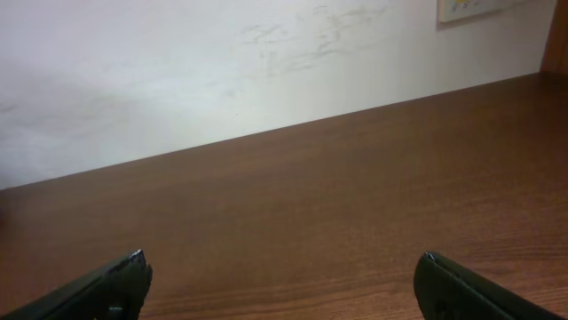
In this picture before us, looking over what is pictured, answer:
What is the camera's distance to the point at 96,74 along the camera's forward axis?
563 mm

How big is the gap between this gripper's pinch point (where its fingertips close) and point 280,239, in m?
0.256

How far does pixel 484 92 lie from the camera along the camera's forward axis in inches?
22.24

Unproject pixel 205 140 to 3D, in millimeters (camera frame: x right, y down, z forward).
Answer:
(-169, -42, 641)

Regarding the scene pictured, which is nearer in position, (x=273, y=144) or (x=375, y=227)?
(x=375, y=227)

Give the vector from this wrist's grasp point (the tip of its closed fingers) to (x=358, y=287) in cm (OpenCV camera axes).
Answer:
(7.2, 8.5, 17.3)

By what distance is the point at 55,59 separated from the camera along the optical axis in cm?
54.6

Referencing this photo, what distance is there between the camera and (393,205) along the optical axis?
349mm

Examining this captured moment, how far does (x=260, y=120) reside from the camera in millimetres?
624

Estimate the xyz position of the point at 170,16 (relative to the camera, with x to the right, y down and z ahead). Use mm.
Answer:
(-201, -259, 520)

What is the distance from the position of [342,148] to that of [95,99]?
1.659ft

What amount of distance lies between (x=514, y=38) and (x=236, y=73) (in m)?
0.550

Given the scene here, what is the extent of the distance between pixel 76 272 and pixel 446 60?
0.721m

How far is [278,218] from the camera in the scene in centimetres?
37.6

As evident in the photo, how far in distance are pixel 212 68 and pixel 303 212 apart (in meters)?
0.354

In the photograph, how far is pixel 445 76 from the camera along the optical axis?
1.942 feet

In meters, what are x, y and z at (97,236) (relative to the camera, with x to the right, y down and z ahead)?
(-0.277, 0.115, 0.429)

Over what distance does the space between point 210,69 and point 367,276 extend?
0.468 m

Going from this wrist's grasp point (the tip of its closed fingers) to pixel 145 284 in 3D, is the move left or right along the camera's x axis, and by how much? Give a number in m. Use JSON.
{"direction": "left", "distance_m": 0.044}

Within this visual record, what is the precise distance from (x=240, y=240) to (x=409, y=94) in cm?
47.2

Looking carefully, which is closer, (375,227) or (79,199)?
(375,227)

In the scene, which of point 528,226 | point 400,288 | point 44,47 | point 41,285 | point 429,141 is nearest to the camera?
point 400,288

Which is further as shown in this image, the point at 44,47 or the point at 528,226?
the point at 44,47

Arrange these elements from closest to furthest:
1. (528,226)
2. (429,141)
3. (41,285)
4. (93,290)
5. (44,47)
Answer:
(93,290), (528,226), (41,285), (429,141), (44,47)

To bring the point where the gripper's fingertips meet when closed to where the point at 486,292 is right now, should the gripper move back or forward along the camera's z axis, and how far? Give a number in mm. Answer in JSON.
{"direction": "back", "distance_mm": 30}

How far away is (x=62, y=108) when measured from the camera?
59.2 cm

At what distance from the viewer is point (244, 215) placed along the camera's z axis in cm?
39.7
